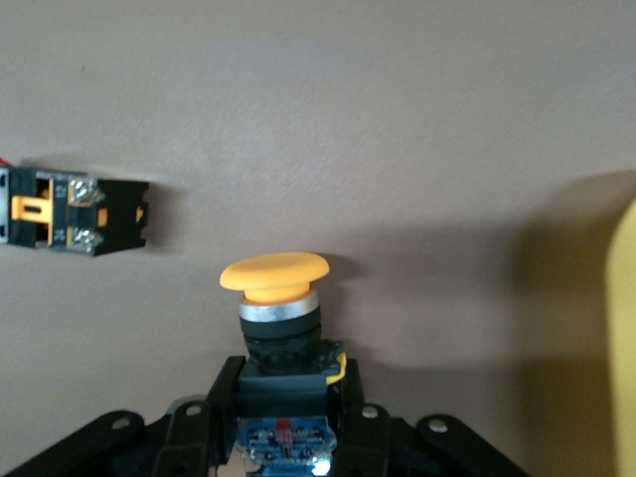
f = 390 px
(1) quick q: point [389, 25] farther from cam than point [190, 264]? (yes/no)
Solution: No
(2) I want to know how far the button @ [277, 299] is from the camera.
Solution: Roughly 5.3 inches
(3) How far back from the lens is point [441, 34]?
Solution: Roughly 5.6 inches
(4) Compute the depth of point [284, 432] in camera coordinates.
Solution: Roughly 5.2 inches
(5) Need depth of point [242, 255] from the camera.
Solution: Roughly 6.5 inches
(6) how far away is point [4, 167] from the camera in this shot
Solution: Roughly 5.6 inches
